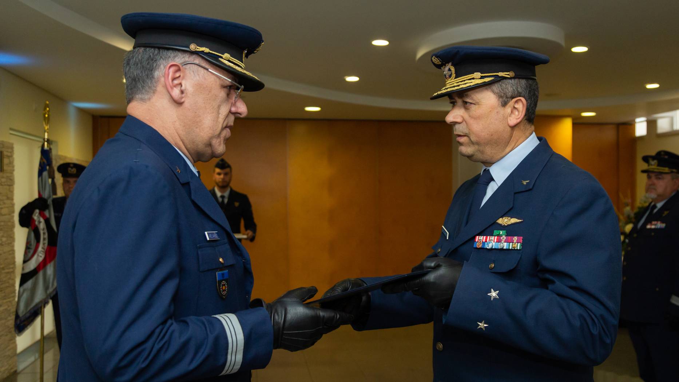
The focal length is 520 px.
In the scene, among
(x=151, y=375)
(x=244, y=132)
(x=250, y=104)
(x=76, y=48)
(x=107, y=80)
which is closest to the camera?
(x=151, y=375)

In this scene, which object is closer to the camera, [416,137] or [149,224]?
[149,224]

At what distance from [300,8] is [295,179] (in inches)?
182

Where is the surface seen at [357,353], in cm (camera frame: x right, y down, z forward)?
(18, 162, 524)

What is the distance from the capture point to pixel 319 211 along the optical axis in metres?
8.07

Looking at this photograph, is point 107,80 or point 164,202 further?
point 107,80

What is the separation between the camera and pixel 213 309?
4.01 feet

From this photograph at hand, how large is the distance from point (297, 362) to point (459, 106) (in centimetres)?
369

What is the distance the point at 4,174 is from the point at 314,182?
442cm

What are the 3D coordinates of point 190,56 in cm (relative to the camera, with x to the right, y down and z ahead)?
(-36, -33, 127)

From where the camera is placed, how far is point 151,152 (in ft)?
3.84

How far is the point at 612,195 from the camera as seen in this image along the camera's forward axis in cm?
911

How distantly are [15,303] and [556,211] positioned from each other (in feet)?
15.3

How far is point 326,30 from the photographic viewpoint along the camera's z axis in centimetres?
402

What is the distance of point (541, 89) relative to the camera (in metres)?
6.46

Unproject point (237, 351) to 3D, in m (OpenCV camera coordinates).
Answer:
(-0.22, 0.35, 1.13)

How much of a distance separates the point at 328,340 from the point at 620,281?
473 cm

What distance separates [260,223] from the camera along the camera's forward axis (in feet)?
25.8

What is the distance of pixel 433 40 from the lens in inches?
169

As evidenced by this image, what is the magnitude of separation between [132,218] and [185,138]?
0.35m

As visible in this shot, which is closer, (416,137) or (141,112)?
(141,112)

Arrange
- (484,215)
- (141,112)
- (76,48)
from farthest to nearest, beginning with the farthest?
(76,48) → (484,215) → (141,112)

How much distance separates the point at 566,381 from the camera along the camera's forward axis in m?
1.45
